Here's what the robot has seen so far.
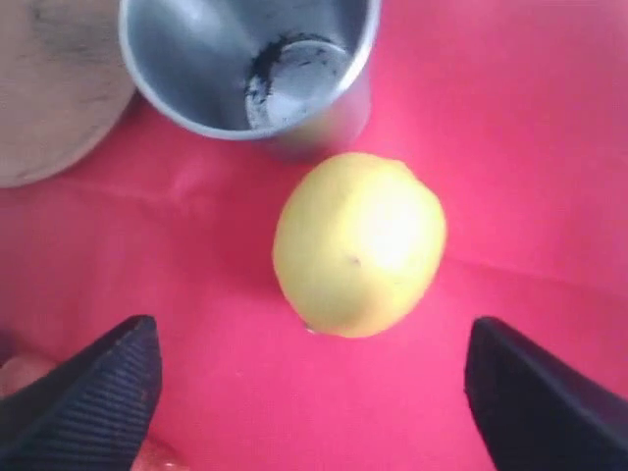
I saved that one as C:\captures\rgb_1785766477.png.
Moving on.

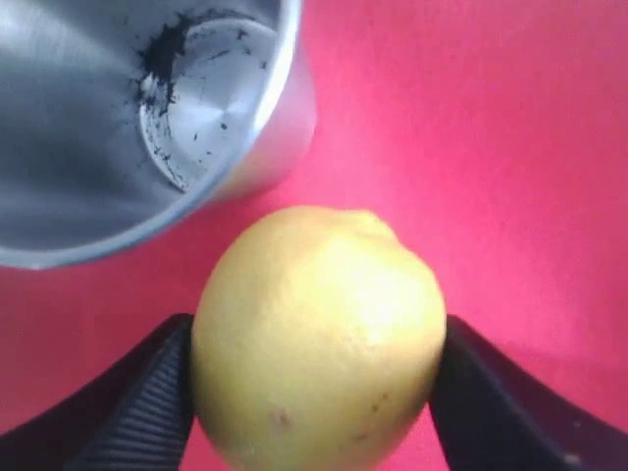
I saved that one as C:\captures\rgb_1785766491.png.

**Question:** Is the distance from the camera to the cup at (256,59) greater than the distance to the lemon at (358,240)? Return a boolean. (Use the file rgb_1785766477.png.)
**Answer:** true

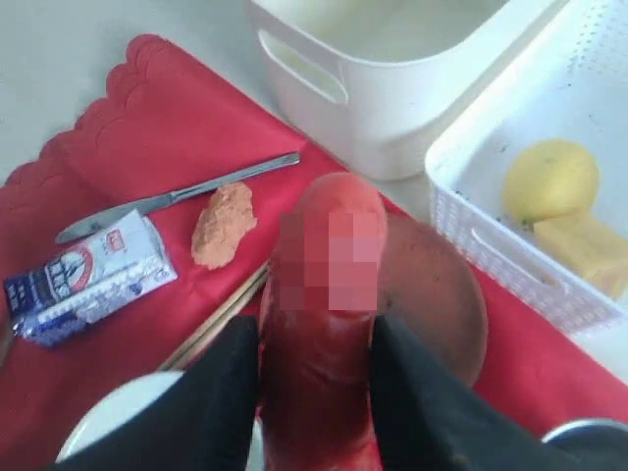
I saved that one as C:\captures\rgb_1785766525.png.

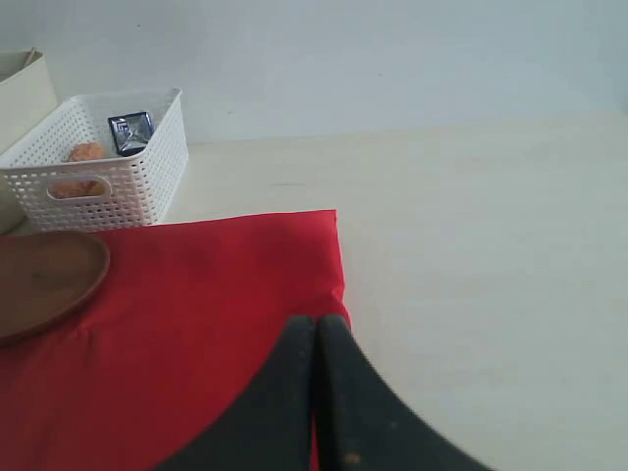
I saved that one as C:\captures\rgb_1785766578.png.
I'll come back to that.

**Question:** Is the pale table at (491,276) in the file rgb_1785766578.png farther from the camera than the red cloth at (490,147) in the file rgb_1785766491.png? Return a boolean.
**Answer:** true

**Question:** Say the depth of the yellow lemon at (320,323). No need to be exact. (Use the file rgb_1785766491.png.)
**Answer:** about 9 cm

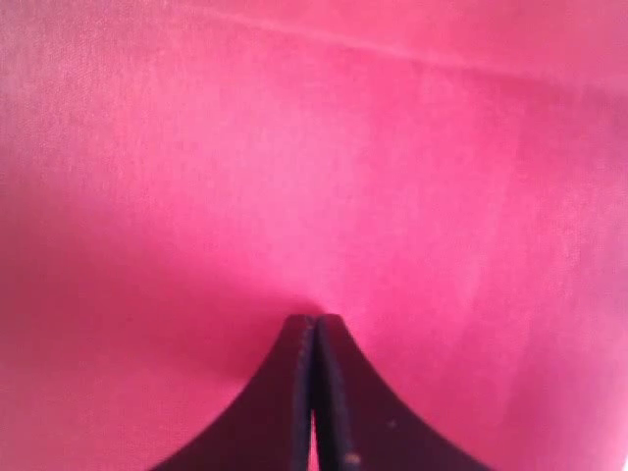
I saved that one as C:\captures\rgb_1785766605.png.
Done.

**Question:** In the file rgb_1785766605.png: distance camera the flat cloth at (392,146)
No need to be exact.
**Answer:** about 11 cm

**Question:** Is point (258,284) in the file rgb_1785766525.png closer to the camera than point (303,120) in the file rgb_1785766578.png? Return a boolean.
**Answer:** true

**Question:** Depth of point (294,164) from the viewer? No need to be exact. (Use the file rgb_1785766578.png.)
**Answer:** about 62 cm

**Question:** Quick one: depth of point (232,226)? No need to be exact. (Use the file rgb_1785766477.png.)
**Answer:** about 21 cm

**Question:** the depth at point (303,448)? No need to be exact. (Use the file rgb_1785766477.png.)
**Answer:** about 20 cm

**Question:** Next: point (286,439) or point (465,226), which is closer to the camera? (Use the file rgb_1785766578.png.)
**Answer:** point (286,439)

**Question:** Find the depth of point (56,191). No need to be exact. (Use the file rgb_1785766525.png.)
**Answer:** about 42 cm

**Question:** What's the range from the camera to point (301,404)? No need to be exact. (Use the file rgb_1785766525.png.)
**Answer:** about 8 cm

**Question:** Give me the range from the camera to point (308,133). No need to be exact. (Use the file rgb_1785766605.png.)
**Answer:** about 11 cm

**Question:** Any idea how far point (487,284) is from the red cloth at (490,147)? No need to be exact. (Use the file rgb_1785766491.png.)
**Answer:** about 4 cm

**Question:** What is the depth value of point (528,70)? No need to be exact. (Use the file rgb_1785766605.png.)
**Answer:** about 11 cm

